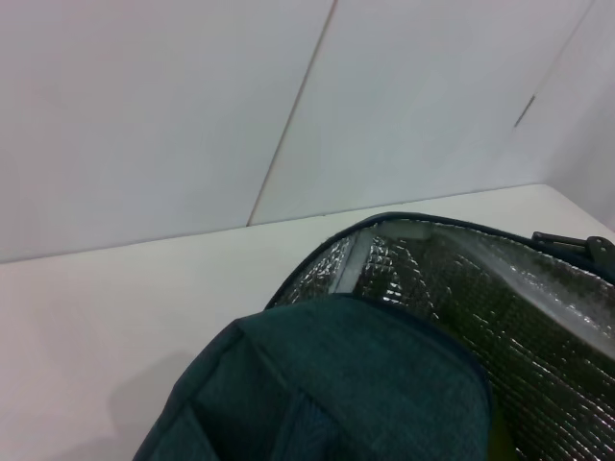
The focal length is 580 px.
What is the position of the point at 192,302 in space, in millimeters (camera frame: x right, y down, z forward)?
(-82, 52, 443)

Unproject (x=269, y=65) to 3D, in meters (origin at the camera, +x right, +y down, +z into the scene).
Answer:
(-0.023, -0.118, 0.415)

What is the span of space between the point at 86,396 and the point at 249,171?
21.3 centimetres

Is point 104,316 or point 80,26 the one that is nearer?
point 80,26

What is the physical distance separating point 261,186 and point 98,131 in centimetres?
16.4

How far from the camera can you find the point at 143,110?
0.378m

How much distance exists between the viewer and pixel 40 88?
12.93 inches

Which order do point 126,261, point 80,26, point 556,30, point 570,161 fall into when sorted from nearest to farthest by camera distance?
point 80,26 → point 126,261 → point 556,30 → point 570,161

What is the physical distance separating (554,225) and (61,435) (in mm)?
711

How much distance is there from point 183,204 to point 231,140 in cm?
6.4

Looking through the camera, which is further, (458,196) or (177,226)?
(458,196)

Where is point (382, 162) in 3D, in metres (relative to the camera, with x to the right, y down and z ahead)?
(0.082, -0.071, 0.590)

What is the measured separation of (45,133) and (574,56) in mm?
588

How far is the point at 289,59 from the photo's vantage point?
0.422 meters

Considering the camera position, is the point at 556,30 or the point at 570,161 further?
the point at 570,161

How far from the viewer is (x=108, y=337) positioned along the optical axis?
389mm

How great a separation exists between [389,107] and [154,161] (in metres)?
0.229

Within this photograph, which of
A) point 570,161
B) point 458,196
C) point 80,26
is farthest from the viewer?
point 570,161

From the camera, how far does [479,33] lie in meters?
0.538

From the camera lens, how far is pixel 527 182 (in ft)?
2.820

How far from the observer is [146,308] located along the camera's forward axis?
0.421 metres

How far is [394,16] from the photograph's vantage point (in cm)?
45.7

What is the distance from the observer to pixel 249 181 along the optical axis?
48.6 cm
